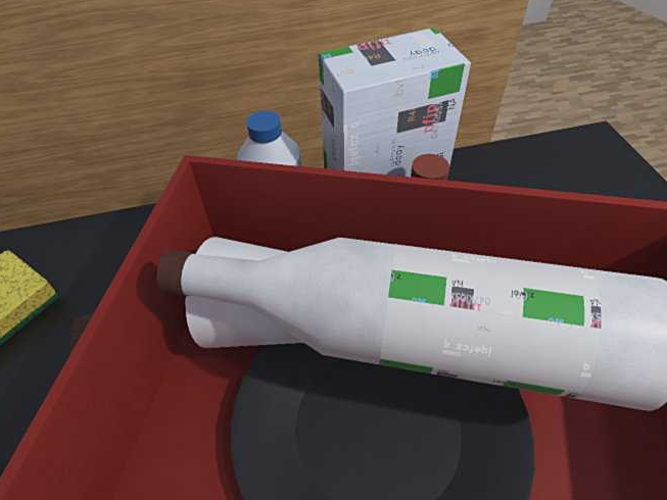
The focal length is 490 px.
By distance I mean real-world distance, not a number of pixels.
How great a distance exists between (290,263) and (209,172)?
0.154 metres

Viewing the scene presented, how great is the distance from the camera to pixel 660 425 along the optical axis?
1.247 feet

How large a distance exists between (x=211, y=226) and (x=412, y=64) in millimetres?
229

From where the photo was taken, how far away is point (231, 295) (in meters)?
0.315

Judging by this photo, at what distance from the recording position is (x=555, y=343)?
0.267 meters

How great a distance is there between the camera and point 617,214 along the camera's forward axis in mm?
371

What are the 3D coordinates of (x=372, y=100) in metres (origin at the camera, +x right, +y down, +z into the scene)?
(0.029, -0.115, 0.381)

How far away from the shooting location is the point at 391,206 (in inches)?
15.95

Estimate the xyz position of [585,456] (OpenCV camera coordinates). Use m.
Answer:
(0.181, 0.149, 0.366)

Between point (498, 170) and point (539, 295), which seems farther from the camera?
point (498, 170)

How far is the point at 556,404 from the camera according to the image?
391mm

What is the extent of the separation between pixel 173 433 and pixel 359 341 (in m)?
0.191

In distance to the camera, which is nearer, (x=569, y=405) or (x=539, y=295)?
(x=539, y=295)

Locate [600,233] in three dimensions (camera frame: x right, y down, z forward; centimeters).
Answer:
(20.2, -1.3, 38.7)

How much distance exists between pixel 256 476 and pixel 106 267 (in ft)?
0.880

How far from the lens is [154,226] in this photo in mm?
362

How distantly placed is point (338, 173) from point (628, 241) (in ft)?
0.743

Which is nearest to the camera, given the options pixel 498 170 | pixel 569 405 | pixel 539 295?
pixel 539 295

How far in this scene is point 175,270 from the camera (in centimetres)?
31.9

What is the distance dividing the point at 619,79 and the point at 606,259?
1.892 meters

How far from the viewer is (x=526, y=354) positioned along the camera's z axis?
10.63 inches

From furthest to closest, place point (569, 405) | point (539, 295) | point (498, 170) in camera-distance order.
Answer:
1. point (498, 170)
2. point (569, 405)
3. point (539, 295)
